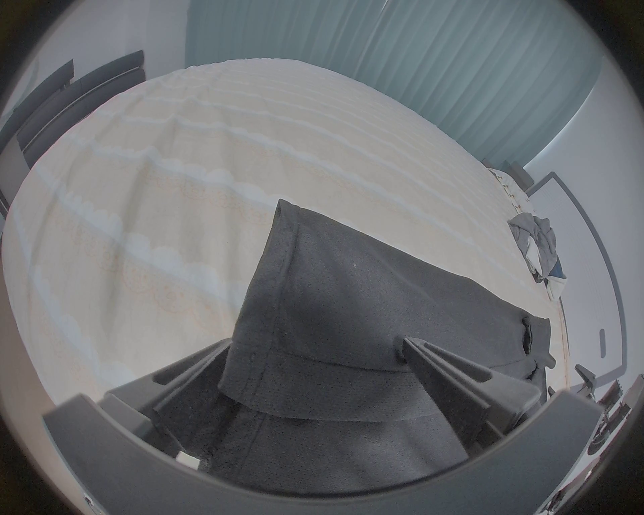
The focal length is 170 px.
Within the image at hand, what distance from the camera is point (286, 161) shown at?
0.157m

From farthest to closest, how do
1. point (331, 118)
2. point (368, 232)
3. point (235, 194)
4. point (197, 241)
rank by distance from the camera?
point (331, 118) → point (368, 232) → point (235, 194) → point (197, 241)

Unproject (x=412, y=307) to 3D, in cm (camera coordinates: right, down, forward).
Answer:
(6.2, 3.4, 10.7)

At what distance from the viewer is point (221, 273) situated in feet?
0.315

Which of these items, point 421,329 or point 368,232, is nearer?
point 421,329

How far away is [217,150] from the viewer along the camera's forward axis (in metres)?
0.137

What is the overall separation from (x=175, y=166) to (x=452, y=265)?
0.982ft

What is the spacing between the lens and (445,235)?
192mm

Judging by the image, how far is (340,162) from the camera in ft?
0.607

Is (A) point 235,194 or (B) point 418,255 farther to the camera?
(B) point 418,255

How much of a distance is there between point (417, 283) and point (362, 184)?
11.6 cm

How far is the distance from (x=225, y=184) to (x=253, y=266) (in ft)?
0.250

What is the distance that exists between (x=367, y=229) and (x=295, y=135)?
148 millimetres

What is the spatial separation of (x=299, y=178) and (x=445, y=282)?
16.4 cm

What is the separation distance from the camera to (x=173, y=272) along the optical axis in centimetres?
8.5

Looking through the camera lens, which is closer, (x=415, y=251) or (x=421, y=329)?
(x=421, y=329)

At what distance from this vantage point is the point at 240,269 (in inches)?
3.98

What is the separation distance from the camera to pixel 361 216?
155 millimetres

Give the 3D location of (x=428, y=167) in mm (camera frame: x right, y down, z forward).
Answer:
(213, -179, 287)

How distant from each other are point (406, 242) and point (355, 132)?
21.1 centimetres

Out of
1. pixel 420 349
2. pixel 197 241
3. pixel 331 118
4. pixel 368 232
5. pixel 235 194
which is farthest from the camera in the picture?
pixel 331 118

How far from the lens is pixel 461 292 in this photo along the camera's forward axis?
0.452 feet

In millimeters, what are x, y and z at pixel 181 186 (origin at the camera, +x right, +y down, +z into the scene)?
(-111, -57, 110)
